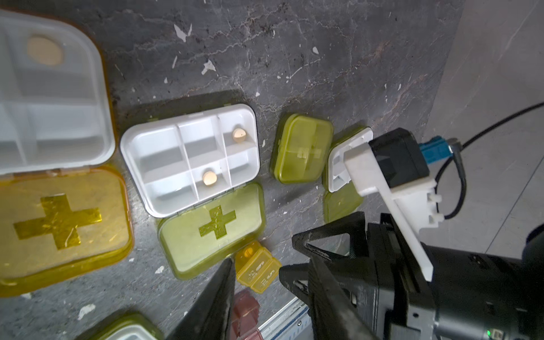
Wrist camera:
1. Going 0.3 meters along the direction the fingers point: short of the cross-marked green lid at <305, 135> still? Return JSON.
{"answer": false}
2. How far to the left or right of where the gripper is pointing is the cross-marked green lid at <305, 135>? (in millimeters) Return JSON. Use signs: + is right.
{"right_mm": 34}
